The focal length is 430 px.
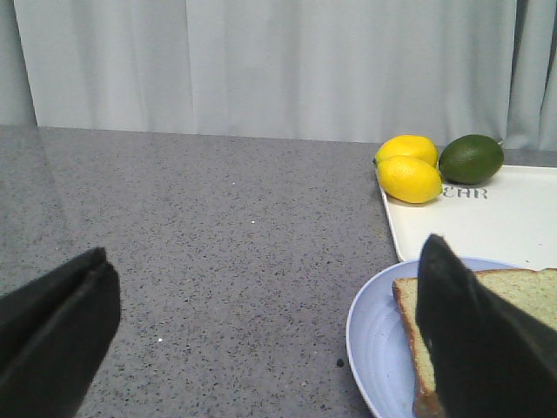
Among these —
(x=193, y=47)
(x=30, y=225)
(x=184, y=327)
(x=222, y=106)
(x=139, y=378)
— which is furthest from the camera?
(x=222, y=106)

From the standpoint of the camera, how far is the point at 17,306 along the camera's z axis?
6.9 centimetres

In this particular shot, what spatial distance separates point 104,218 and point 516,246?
0.47m

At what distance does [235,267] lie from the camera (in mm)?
426

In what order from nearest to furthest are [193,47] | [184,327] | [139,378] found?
[139,378]
[184,327]
[193,47]

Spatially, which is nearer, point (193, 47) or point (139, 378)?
point (139, 378)

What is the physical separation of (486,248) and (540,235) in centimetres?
7.8

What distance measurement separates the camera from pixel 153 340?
344mm

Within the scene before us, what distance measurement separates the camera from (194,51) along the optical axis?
2.206 feet

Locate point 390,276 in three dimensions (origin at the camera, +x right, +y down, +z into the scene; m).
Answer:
(0.097, 0.076, 0.376)

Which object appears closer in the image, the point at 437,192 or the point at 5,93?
the point at 437,192

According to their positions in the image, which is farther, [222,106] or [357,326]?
[222,106]

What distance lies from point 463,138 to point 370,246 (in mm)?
234

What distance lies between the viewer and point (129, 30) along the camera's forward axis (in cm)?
67.5

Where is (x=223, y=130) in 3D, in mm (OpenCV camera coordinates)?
(-97, -103, 740)

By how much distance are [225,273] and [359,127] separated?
412mm

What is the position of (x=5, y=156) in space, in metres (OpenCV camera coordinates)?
(-0.418, -0.051, 0.658)

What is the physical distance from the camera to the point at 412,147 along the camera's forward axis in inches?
22.34

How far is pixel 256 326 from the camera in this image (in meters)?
0.36

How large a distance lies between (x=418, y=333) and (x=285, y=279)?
0.14 m

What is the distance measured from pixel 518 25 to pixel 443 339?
0.68m

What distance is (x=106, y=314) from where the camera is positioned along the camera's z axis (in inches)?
3.59

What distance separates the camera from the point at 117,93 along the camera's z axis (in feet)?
2.39
